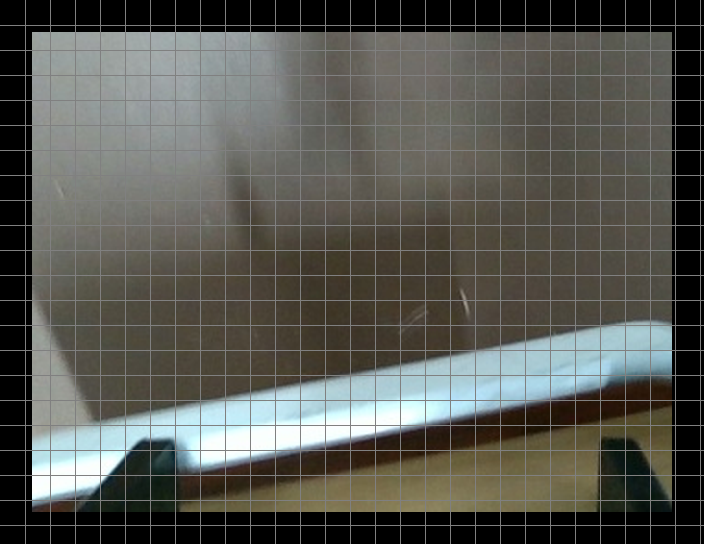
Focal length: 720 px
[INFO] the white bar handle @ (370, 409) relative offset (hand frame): Left 0.3 centimetres, up 1.7 centimetres and back 1.3 centimetres
